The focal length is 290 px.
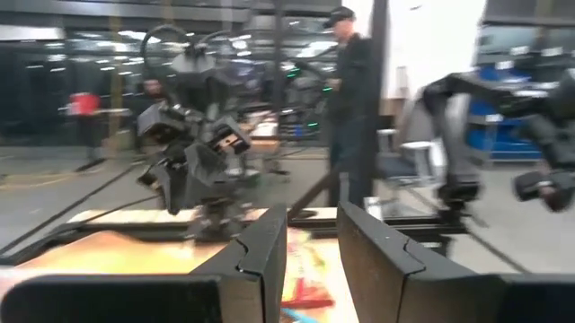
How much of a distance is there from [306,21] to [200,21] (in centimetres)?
145.0

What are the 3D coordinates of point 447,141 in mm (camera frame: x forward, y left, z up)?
(733, -402, 58)

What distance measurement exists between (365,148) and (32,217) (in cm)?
315.9

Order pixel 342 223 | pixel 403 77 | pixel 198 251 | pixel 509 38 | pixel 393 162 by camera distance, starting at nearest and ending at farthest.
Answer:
pixel 342 223
pixel 198 251
pixel 393 162
pixel 403 77
pixel 509 38

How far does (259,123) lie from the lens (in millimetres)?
2313

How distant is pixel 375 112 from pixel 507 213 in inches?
125.13

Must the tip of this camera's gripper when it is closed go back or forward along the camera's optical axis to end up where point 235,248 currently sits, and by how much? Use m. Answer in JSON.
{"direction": "back", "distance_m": 0.041}

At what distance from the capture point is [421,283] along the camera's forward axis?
0.054 meters

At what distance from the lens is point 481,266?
2.099m

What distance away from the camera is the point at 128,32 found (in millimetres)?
3914

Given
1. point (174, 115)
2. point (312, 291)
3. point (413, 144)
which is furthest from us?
point (413, 144)

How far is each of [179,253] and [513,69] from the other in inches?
209.03

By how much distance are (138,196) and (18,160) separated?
98.08 inches

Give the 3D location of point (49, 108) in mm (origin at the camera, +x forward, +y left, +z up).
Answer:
(4019, 3349, 784)

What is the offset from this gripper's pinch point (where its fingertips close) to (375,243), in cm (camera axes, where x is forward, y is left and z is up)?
(-3.8, -1.1, -0.1)

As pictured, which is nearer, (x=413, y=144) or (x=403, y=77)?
(x=413, y=144)

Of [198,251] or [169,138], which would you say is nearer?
[169,138]

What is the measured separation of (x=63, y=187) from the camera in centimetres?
322.1

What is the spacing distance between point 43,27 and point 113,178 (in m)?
2.299

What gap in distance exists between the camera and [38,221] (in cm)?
250.1

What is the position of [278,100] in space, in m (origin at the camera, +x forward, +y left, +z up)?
(2.344, 0.091, 0.516)

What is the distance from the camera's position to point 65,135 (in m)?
4.116

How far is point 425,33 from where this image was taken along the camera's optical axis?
3.600 meters

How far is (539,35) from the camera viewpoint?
4.221 m

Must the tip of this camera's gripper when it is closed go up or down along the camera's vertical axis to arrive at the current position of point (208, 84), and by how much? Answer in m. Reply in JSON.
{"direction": "up", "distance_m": 0.137}

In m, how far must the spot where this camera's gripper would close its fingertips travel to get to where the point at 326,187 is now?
0.582

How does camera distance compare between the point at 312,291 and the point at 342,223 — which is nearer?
the point at 342,223
